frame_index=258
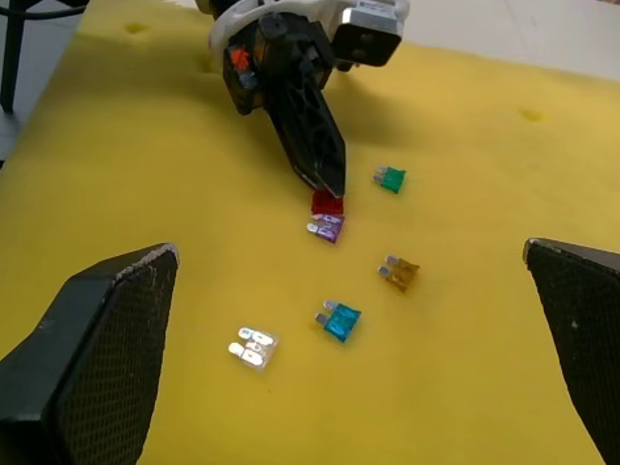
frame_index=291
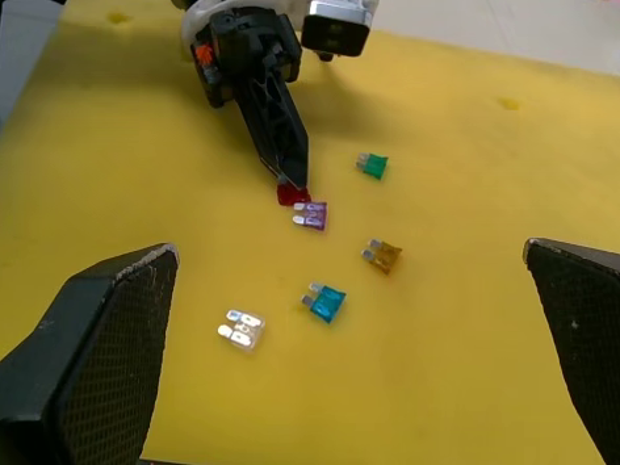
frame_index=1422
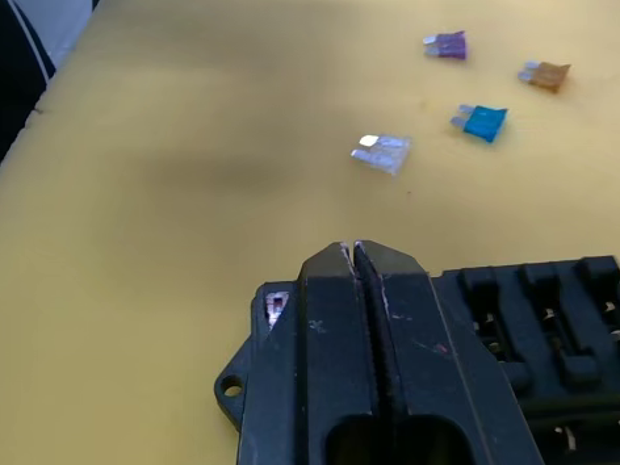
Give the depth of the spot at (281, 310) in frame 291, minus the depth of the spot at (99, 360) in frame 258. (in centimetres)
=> 19.3 cm
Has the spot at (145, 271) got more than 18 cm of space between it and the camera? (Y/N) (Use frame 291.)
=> N
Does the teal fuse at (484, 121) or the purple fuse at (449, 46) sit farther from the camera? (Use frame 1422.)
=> the purple fuse
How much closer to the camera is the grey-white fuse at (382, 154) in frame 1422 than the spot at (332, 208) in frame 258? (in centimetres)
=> 10.6 cm
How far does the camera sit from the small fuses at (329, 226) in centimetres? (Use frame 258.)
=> 29.0 cm
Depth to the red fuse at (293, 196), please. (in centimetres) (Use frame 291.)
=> 30.1 cm
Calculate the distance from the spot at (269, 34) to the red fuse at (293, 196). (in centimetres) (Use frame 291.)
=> 9.5 cm
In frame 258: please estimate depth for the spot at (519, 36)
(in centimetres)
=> 52.2 cm
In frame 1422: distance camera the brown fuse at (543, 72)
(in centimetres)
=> 22.2 cm
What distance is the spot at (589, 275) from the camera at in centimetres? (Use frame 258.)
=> 8.2 cm
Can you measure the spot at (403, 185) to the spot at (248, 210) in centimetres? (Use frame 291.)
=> 10.6 cm
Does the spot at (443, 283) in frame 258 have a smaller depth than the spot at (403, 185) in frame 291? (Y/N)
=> Y
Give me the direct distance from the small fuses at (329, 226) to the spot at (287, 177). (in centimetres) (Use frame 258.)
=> 4.3 cm
